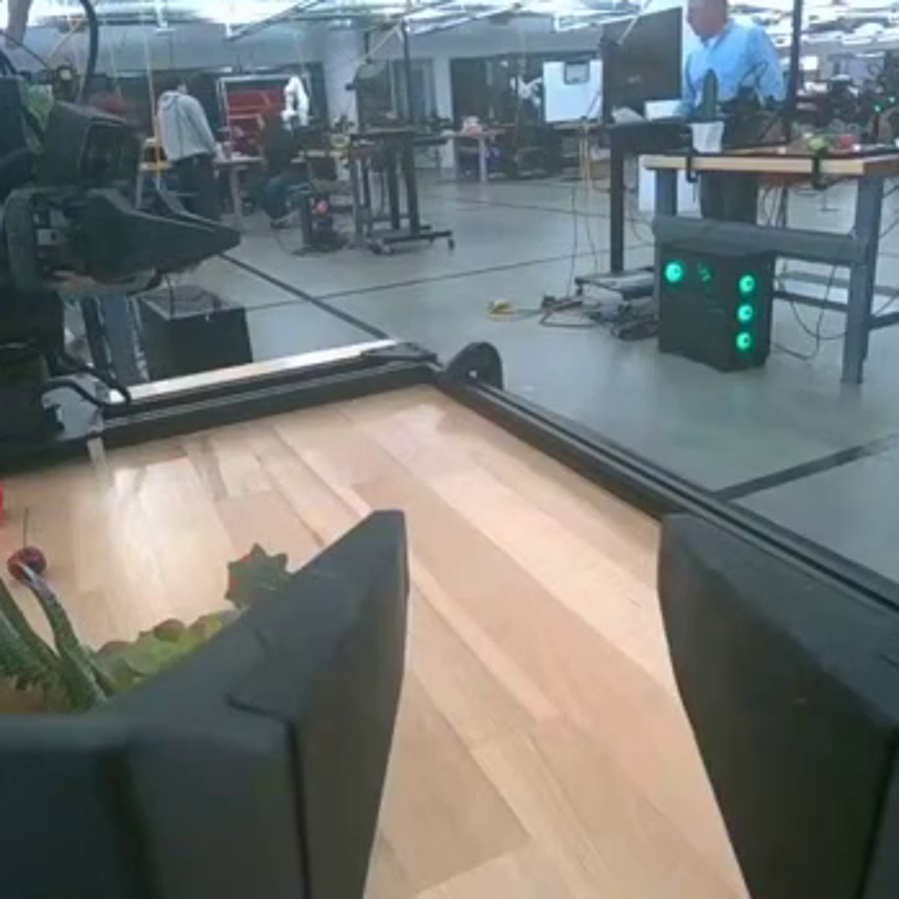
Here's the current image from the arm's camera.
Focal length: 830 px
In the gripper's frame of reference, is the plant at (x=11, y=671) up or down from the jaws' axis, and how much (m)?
Down 0.093 metres
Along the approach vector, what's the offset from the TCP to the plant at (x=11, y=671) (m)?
0.105 metres
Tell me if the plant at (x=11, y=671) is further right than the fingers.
No
